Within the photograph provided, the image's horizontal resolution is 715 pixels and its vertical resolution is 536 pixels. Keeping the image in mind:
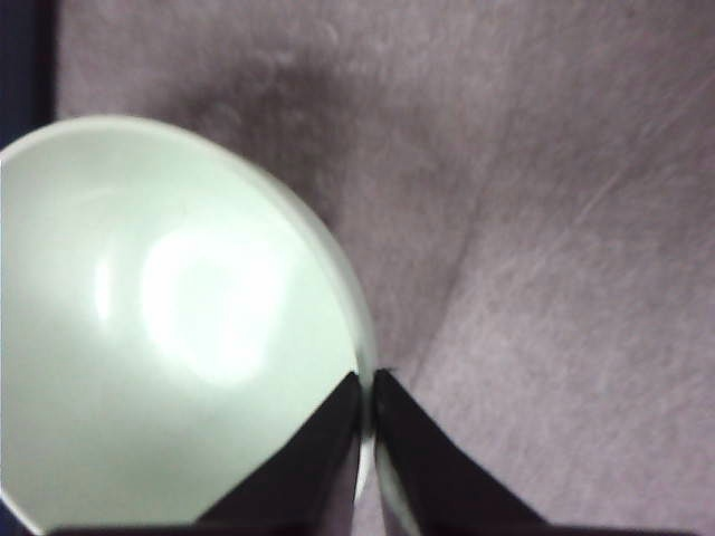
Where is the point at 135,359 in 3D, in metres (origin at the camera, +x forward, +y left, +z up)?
(0.179, 0.082, -0.033)

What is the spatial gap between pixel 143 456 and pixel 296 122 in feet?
0.413

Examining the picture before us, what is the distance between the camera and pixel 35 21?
184 millimetres

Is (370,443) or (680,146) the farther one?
(680,146)

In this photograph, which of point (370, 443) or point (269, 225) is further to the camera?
point (269, 225)

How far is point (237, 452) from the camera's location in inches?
6.63

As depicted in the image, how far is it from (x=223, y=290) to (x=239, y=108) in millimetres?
67

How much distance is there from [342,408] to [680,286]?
0.130m

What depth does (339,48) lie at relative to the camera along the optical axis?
176 mm

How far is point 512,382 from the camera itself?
7.19 inches

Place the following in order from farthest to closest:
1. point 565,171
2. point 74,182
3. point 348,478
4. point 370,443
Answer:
point 565,171
point 74,182
point 370,443
point 348,478

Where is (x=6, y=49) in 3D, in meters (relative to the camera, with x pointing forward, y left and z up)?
(0.190, 0.136, 0.082)

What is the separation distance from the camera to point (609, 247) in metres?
0.171

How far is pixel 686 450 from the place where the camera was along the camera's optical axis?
177mm

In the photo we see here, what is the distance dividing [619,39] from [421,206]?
0.081m

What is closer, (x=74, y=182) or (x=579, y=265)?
(x=74, y=182)

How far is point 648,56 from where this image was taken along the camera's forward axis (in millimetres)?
161

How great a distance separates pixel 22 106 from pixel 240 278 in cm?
10.9

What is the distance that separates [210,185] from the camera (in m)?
0.153

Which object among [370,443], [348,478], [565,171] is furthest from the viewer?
[565,171]

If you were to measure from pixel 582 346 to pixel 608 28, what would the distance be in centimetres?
10.5

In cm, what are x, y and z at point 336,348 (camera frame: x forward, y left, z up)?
(15.3, 0.9, -2.5)

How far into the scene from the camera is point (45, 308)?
16.4cm
